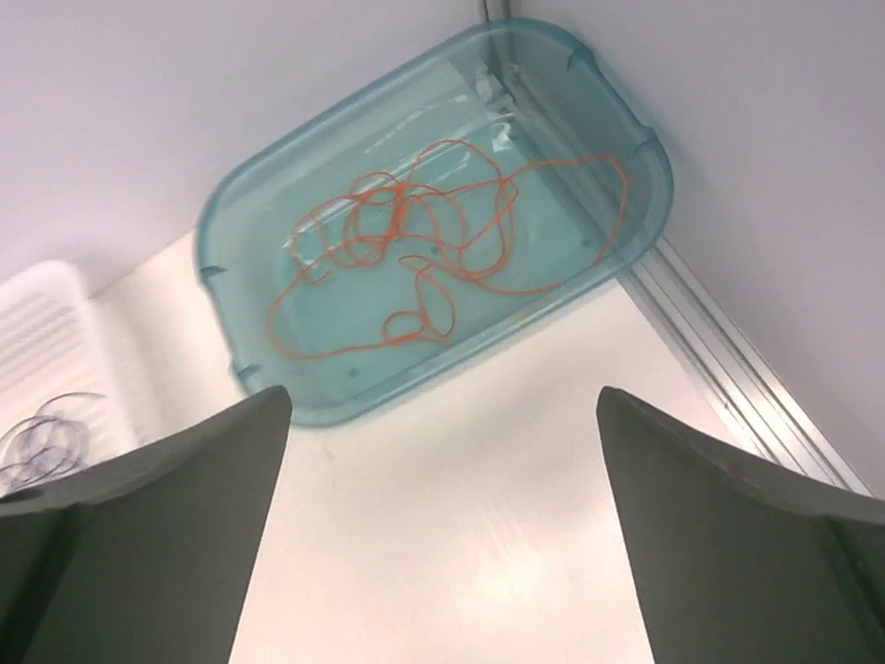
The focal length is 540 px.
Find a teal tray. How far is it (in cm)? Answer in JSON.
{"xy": [512, 86], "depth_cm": 53.6}
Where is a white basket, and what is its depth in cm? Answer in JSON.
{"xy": [50, 342], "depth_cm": 53.9}
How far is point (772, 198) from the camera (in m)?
0.326
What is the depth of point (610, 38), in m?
0.393
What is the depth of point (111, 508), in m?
0.071
